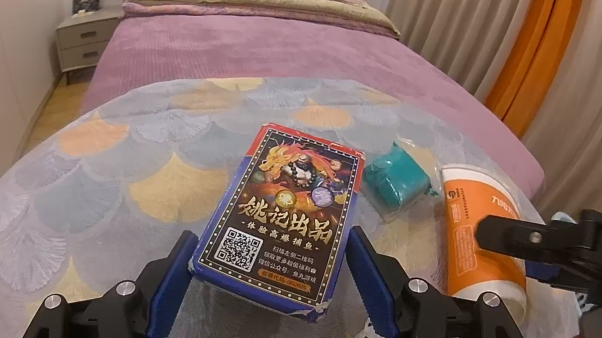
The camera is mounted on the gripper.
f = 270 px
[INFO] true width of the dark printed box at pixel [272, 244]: 5.8 centimeters
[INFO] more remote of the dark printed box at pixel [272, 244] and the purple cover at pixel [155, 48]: The purple cover
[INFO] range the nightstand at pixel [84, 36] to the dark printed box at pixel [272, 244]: 188.4 centimeters
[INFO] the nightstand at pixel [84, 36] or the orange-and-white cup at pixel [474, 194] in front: The orange-and-white cup
